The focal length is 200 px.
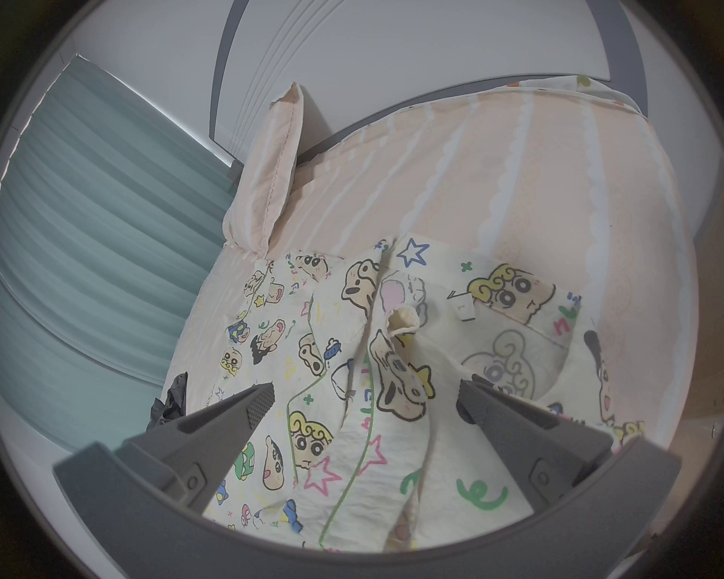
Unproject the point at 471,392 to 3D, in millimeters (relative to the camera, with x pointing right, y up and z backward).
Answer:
(50, -46, -75)

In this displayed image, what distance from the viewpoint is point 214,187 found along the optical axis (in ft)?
3.645

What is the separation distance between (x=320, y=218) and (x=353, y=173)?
3.96 inches

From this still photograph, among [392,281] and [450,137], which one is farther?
[450,137]

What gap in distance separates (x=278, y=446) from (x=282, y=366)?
0.247 feet

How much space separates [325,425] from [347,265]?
127 mm

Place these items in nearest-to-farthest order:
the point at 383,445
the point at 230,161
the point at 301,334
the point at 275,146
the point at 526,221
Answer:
the point at 383,445 → the point at 526,221 → the point at 301,334 → the point at 275,146 → the point at 230,161

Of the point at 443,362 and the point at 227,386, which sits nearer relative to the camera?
the point at 443,362

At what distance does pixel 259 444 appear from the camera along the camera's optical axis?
153 mm

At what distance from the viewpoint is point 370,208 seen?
0.749ft

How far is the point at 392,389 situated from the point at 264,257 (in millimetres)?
353

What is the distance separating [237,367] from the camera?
23.3cm

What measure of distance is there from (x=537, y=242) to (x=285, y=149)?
1.601 ft

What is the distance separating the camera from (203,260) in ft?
3.809

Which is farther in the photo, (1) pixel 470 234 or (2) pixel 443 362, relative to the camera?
(1) pixel 470 234

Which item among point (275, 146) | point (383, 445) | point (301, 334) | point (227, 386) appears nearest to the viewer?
point (383, 445)

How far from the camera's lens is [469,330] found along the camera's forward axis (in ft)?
0.335

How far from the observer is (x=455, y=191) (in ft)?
0.530

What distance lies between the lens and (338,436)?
0.108 meters

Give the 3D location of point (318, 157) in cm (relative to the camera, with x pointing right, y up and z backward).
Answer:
(-11.6, 36.0, -46.2)

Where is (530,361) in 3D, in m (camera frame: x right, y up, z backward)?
(0.083, -0.035, -0.074)

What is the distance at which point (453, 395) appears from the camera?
90 mm

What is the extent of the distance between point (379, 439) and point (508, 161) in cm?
24.2
